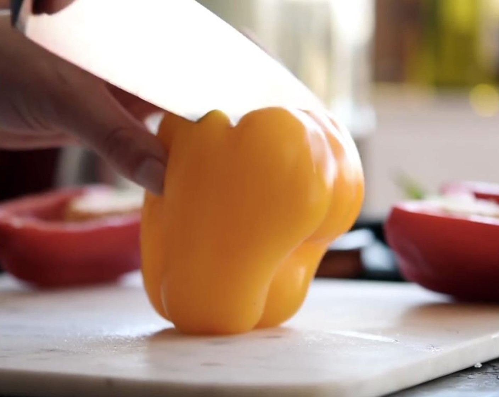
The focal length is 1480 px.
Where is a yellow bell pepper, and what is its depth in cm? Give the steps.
Location: (245, 217)
Edges: (169, 319), (325, 113)
Apparent size = sqrt((325 - 169)^2 + (319 - 113)^2) = 258 px
Actual size ≈ 10.3 cm
Depth = focal length * actual size / apparent size = 1480 * 10.3 / 258 = 59.1 cm
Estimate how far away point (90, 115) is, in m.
0.606
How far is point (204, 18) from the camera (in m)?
0.605
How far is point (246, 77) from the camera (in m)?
0.622
